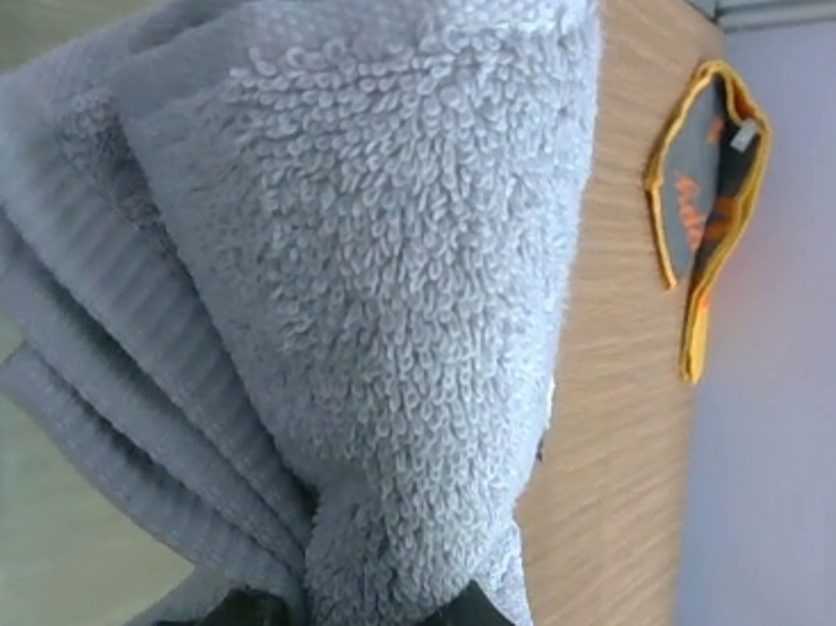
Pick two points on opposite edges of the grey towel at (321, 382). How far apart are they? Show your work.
Actual span ≈ 6.3 cm
Endpoints: (26, 346), (546, 410)
Apparent span = √((546 − 26)² + (410 − 346)²) = 524 px
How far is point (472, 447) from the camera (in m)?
0.10
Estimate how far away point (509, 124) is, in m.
0.09
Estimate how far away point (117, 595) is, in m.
0.33
